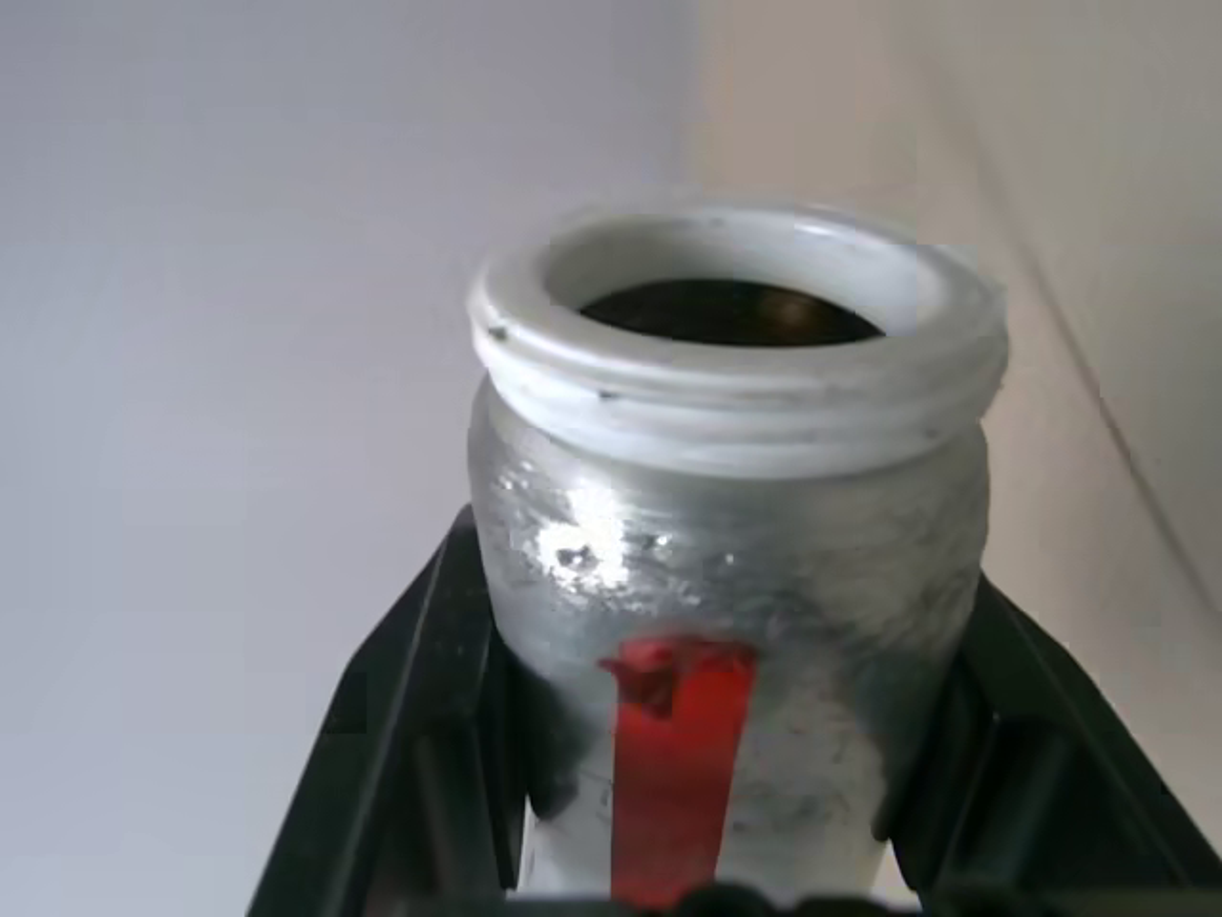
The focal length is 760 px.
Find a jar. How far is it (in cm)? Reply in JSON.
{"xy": [732, 535], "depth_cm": 5.3}
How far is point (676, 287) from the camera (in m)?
0.067
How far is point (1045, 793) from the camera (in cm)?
6.1
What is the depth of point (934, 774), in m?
0.067
